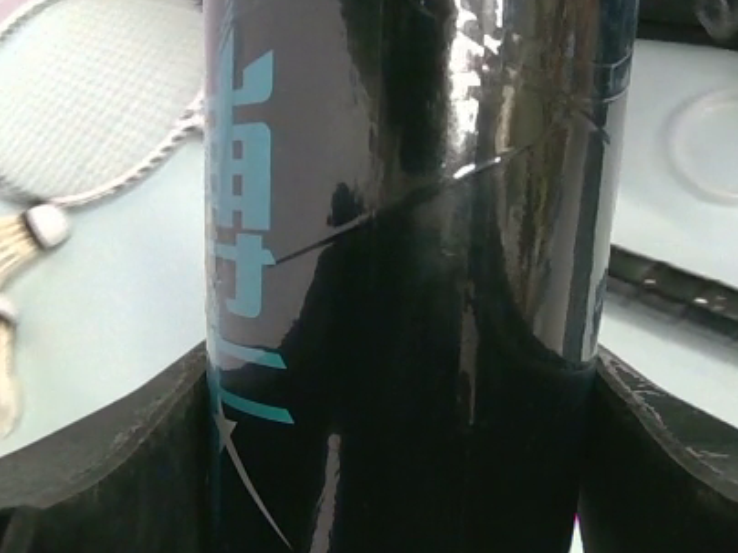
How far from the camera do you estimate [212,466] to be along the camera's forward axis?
0.12 metres

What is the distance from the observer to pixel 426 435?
9.5 cm

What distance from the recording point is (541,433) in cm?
10.1

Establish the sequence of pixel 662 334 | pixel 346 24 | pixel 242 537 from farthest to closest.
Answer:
pixel 662 334 → pixel 242 537 → pixel 346 24

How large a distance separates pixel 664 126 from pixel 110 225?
13.31 inches

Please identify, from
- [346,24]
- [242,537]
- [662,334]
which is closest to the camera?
[346,24]

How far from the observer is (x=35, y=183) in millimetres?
501

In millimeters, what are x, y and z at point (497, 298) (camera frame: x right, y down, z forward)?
(17, 3, 94)

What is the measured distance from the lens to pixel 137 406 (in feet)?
0.35

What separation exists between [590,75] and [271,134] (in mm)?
43

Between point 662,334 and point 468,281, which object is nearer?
point 468,281

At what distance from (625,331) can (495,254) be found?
0.861ft

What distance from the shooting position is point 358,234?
0.09m

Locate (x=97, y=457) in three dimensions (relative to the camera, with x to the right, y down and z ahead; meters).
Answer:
(-0.033, 0.022, 0.088)

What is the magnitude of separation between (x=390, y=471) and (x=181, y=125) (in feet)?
1.36

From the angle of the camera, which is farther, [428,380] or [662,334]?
[662,334]

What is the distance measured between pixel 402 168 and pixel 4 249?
0.42 m

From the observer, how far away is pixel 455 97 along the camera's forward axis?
8.8 cm

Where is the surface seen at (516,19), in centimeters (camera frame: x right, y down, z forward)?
(1.8, -3.2, 8.7)

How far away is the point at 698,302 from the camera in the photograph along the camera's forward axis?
30.6 cm

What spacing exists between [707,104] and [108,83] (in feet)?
1.31

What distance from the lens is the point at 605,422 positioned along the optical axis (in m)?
0.12
